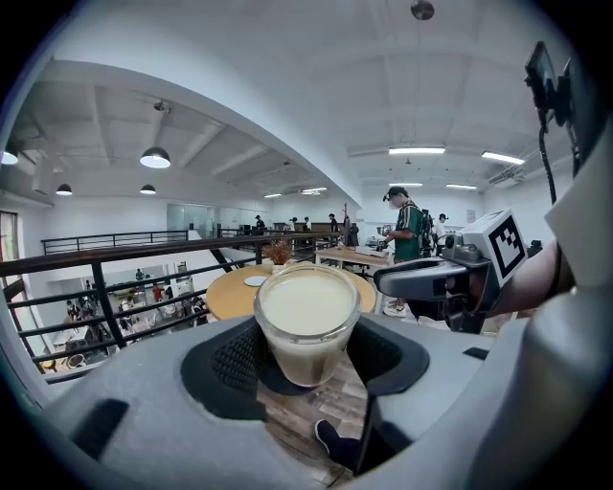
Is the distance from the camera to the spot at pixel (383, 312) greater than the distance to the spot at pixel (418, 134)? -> No
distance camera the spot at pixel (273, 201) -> 7.48 meters
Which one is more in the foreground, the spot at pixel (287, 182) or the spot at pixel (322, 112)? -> The spot at pixel (322, 112)
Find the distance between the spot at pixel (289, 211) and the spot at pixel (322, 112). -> 5.11 meters
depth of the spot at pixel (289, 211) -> 7.26 meters
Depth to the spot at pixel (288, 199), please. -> 7.24 meters
